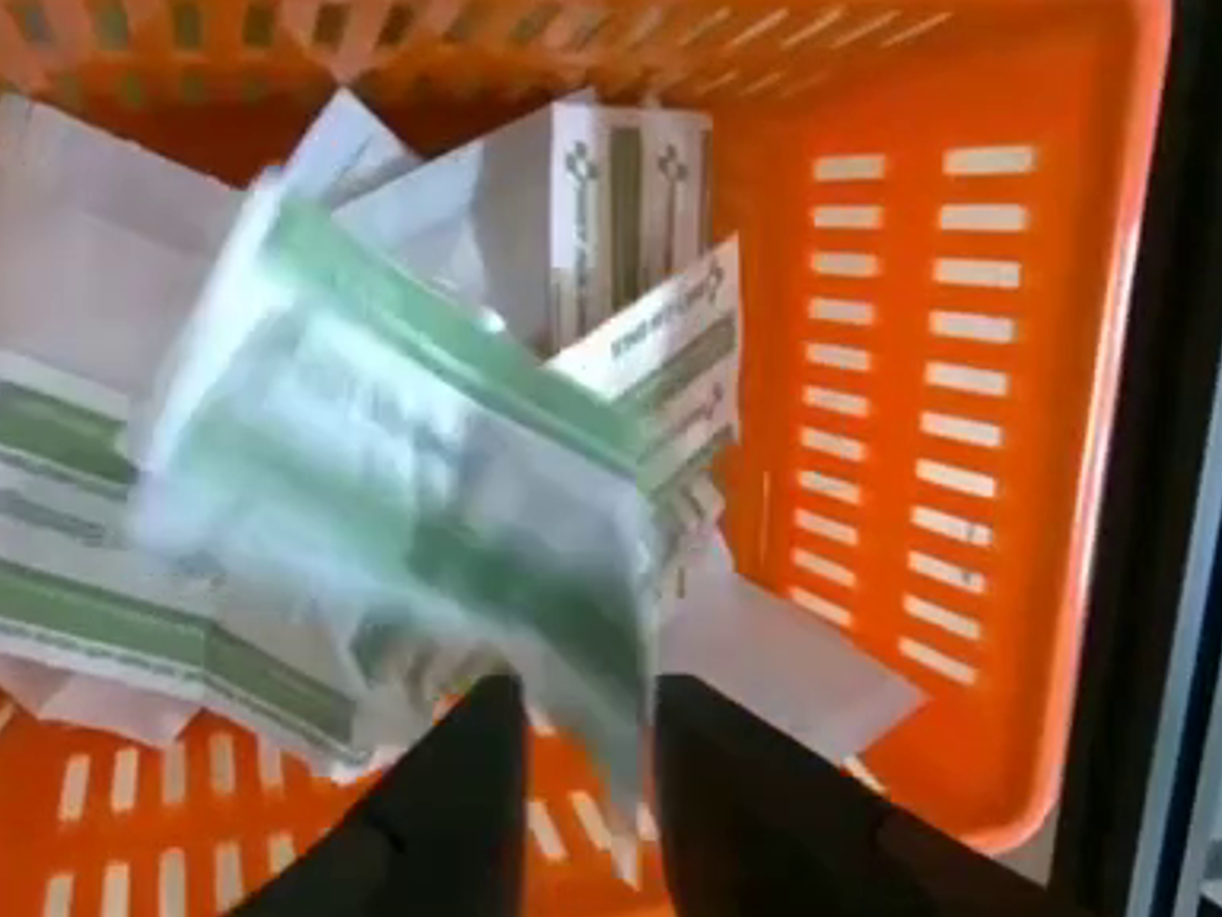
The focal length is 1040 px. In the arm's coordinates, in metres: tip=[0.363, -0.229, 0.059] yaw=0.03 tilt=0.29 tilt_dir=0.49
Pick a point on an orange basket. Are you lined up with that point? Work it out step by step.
Orange basket: at (924, 90)
Spot straight below the gripper: (582, 691)
Error right in the image ≈ 0.055 m
Error up in the image ≈ 0.069 m
Image right, in the arm's axes = (cos(yaw), sin(yaw)) = (cos(0.03), sin(0.03)) = (1.000, 0.030)
Image up, in the arm's axes = (-sin(yaw), cos(yaw)) = (-0.030, 1.000)
Move = error right × image right + error up × image up = 0.055 × (1.000, 0.030) + 0.069 × (-0.030, 1.000) = (0.053, 0.071) m
Target = tip + move = (0.363, -0.229) + (0.053, 0.071) = (0.416, -0.158) m
Length of the move = √(0.053² + 0.071²) = 0.089 m
Lined up (within 0.02 m)? 0.089 ≥ 0.02, so no
